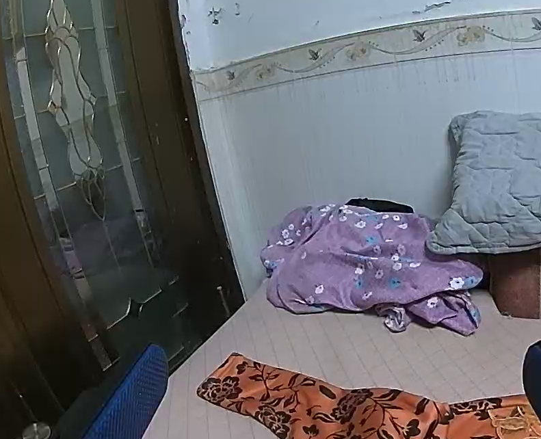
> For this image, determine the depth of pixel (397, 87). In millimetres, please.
approx. 1000 mm
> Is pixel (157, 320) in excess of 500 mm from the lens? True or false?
true
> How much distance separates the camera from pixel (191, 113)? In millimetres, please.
approx. 1238 mm
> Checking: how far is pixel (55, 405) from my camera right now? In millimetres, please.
approx. 859 mm
